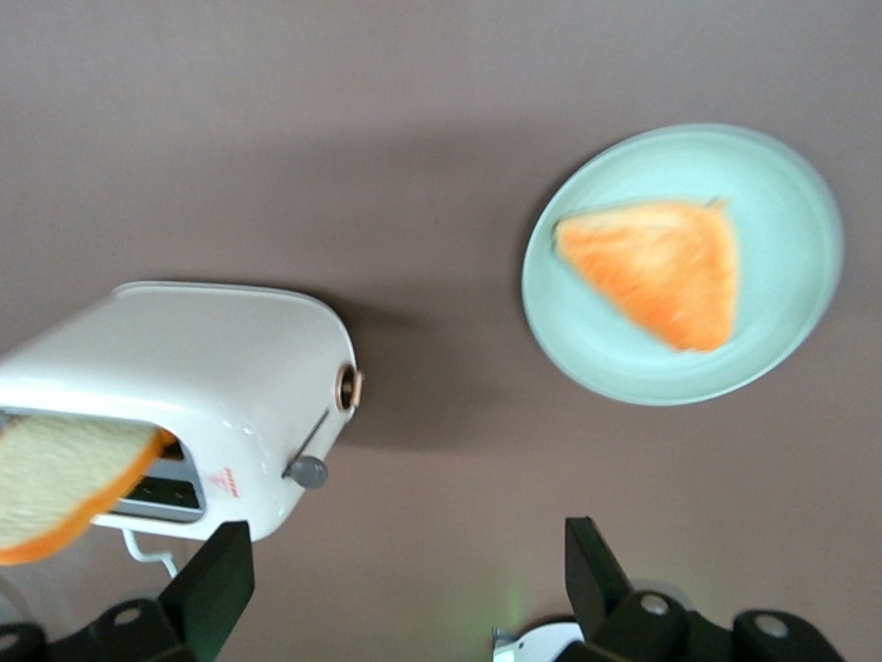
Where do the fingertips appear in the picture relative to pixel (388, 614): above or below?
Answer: above
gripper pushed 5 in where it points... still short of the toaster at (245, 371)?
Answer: yes
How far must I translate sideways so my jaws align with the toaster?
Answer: left 4.7 in
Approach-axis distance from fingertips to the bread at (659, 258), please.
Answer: ~7.5 in
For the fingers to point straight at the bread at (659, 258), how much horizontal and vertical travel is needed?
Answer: right 5.6 in / up 3.0 in
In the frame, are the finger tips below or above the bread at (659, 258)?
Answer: below
